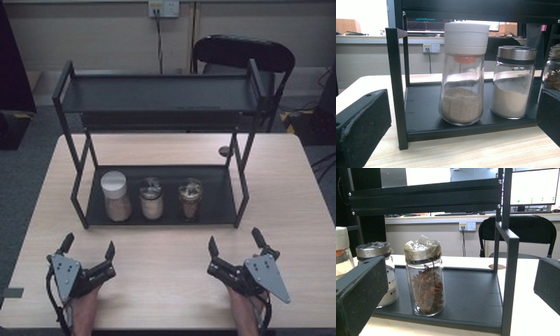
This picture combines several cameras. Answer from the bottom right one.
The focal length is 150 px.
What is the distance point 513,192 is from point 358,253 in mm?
1985

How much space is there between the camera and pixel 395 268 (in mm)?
460

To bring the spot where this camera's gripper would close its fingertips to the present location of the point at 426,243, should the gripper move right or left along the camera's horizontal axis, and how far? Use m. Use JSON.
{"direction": "left", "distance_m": 0.039}

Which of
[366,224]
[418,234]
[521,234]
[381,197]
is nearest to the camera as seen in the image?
[381,197]

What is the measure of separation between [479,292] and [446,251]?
159.6cm

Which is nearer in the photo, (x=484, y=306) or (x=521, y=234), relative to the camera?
(x=484, y=306)

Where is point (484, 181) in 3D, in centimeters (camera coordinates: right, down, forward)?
(8.3, -16.0, 34.2)

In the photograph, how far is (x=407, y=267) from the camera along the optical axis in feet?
0.763

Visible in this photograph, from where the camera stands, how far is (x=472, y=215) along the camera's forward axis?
5.859ft

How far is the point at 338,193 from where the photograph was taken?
145.0 centimetres

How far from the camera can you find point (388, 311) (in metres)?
0.263

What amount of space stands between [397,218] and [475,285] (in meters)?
1.840

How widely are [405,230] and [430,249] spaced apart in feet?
5.983

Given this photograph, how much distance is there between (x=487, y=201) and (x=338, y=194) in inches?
65.10

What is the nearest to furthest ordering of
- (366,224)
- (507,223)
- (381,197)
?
1. (507,223)
2. (381,197)
3. (366,224)

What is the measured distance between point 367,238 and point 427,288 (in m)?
1.502

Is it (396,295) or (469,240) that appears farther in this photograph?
(469,240)

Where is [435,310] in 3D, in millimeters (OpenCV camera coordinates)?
(-21, 93, 243)

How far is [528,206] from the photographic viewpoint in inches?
72.59

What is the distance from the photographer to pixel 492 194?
34.2 centimetres

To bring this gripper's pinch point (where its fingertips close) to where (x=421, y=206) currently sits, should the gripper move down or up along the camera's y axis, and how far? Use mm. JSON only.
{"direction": "up", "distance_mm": 123}

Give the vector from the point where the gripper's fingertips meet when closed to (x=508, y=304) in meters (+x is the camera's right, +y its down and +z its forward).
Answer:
(0.064, 0.055, 0.067)

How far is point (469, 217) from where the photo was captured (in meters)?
1.752

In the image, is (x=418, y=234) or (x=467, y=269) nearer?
(x=467, y=269)

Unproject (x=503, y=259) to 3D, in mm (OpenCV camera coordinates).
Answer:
(199, 27, 555)

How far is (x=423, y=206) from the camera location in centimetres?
39.0

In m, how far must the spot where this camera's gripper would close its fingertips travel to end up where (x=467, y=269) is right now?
0.321
